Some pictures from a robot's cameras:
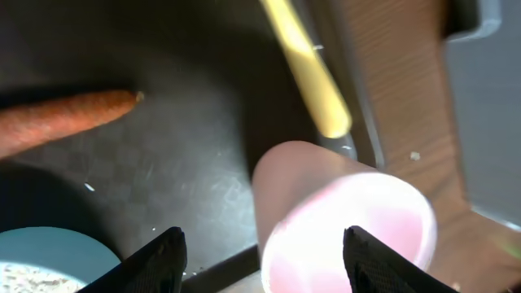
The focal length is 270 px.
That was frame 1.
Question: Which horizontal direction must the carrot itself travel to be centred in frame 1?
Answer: right

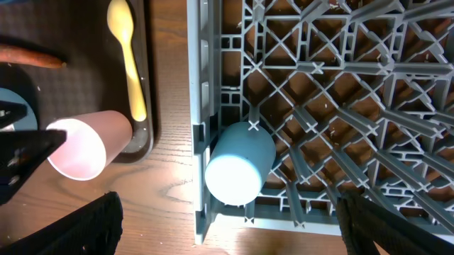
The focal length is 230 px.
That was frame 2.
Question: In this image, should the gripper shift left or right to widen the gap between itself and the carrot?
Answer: right

